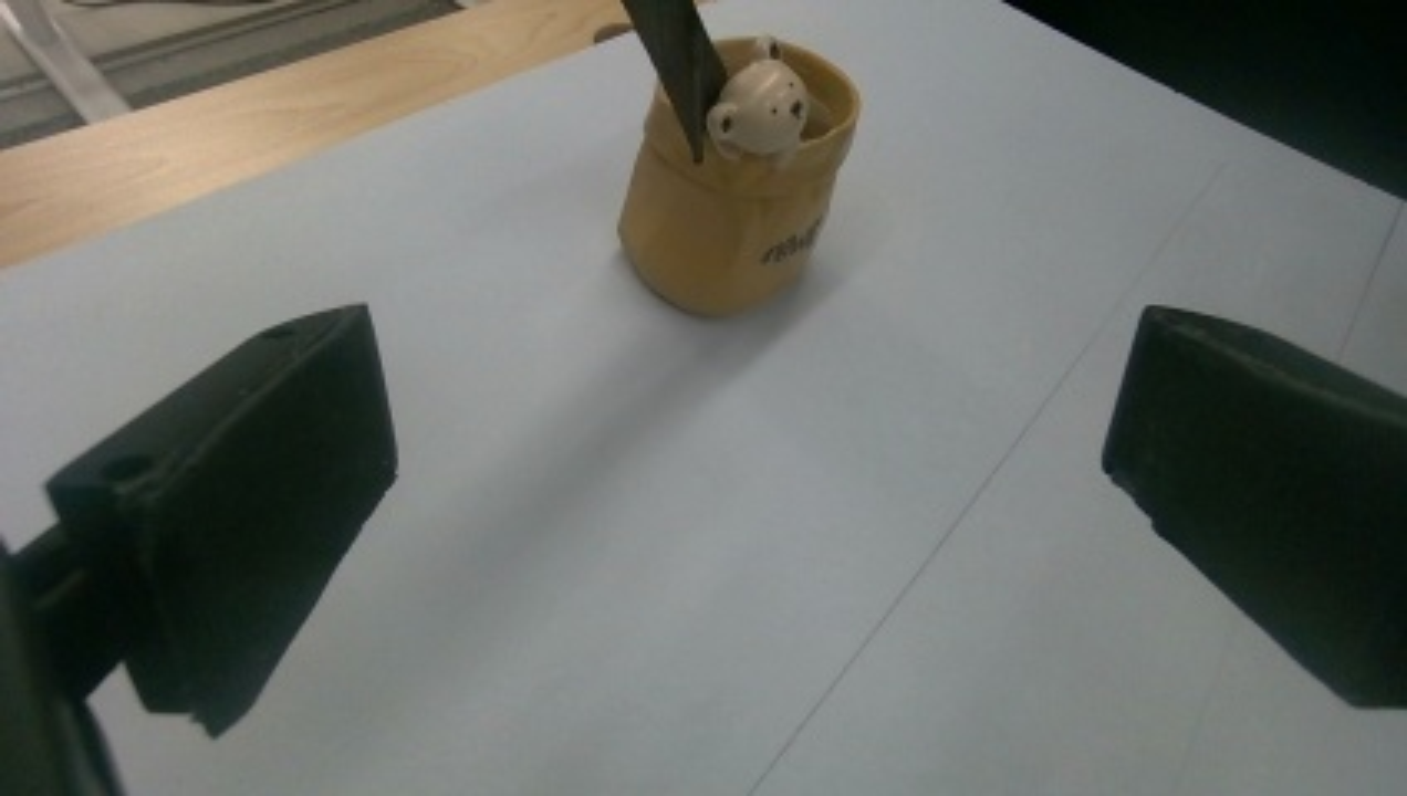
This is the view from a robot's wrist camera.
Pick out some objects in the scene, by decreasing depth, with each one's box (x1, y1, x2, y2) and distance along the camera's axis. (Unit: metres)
yellow cup: [617, 40, 859, 315]; 0.257 m
white animal figurine: [707, 36, 810, 166]; 0.213 m

